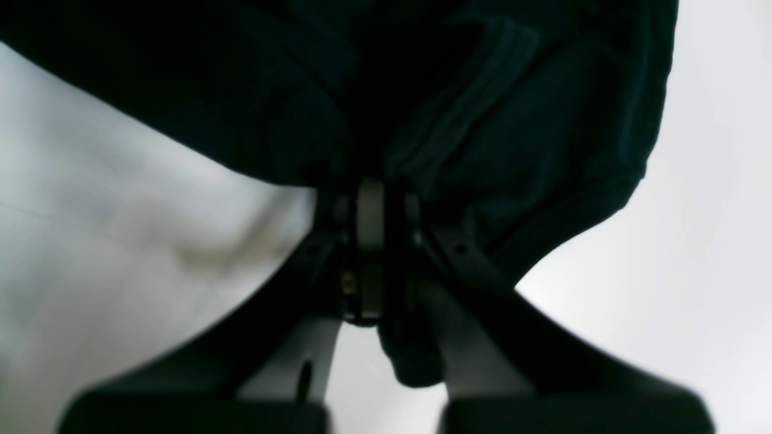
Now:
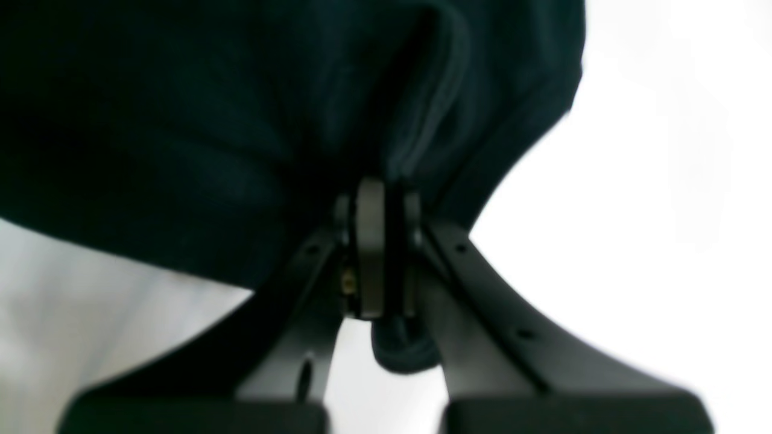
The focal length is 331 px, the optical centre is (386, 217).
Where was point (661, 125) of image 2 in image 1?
[665, 204]
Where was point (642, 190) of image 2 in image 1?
[645, 264]
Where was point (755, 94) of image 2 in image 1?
[752, 179]
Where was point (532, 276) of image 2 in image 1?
hidden
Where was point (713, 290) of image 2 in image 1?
[708, 360]
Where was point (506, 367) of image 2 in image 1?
on the gripper
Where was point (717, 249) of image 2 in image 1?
[713, 322]
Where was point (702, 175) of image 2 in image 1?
[701, 251]
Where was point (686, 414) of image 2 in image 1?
on the gripper
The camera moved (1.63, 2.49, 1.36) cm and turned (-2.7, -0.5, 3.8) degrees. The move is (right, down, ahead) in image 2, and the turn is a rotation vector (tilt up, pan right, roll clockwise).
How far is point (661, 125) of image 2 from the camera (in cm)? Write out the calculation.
In image 1: (665, 204)
Lens distortion: small
Without the rotation = (665, 204) rotated by (2.7, 0.5, -3.8) degrees = (669, 169)
Shift in y = 169 - 125 = 44 px
Pixels from centre = 169 - 217 = -48 px
Depth = (focal length · move down - pixels from centre · move ahead) / shift = (331 · 2.49 - (-48) · 1.36) / 44 = (824.19 - (-65.28)) / 44 = 889.47 / 44 = 20.2 cm
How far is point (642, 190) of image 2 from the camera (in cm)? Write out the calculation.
In image 1: (645, 264)
Lens distortion: small
Without the rotation = (645, 264) rotated by (2.7, 0.5, -3.8) degrees = (651, 231)
Shift in y = 231 - 190 = 41 px
Pixels from centre = 231 - 217 = 14 px
Depth = (focal length · move down - pixels from centre · move ahead) / shift = (331 · 2.49 - 14 · 1.36) / 41 = (824.19 - 19.04) / 41 = 805.15 / 41 = 19.6 cm
